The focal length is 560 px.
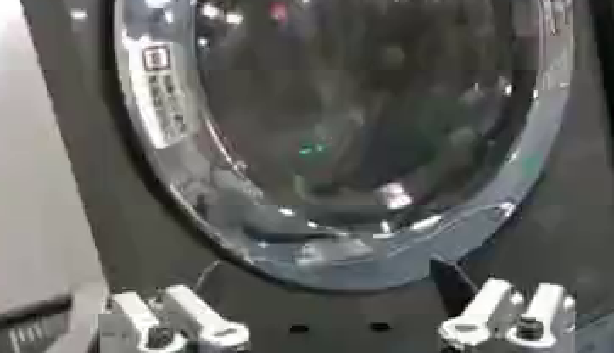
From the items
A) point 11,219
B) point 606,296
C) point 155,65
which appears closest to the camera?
point 155,65

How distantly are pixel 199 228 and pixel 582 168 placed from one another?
0.509 meters

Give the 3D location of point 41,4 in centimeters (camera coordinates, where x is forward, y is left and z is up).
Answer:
(53.9, 26.1, 16.9)

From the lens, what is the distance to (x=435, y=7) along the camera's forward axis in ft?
2.206

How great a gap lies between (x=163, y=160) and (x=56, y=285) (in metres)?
0.867

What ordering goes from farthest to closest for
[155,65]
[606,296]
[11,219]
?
[11,219], [606,296], [155,65]

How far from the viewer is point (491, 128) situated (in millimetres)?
693

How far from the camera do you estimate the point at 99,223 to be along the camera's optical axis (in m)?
0.576

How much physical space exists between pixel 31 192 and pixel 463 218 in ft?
3.236

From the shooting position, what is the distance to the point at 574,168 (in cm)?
74.1

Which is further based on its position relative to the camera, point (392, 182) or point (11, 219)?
point (11, 219)

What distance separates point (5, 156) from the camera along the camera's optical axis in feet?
4.006

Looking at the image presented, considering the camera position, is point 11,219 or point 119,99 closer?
point 119,99

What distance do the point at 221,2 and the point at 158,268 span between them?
0.943 feet

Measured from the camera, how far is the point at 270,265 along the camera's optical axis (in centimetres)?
61.1

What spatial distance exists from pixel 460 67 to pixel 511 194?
16.8 centimetres

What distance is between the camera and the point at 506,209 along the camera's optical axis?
67.9 cm

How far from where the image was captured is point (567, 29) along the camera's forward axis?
68.7cm

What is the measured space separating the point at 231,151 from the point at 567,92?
1.406ft

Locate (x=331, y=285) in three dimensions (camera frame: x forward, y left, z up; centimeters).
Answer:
(63.2, -2.7, -12.1)

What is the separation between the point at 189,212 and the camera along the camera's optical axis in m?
0.574

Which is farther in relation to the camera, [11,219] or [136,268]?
[11,219]

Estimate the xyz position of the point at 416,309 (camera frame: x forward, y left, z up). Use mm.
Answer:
(680, -131, -159)
